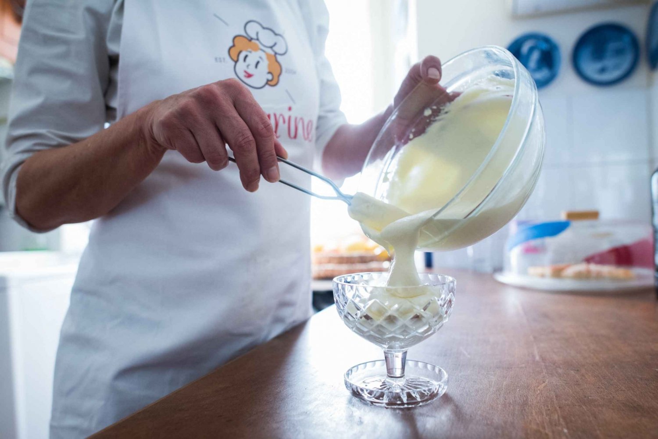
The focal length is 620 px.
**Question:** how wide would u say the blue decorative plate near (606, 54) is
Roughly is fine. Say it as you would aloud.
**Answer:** Seventeen centimetres.

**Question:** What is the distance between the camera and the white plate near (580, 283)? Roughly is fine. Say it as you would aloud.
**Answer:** One hundred seventeen centimetres.

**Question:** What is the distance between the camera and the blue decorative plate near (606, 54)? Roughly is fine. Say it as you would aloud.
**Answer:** One hundred forty-nine centimetres.

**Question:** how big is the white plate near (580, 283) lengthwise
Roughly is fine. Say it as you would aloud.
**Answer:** Thirty centimetres.

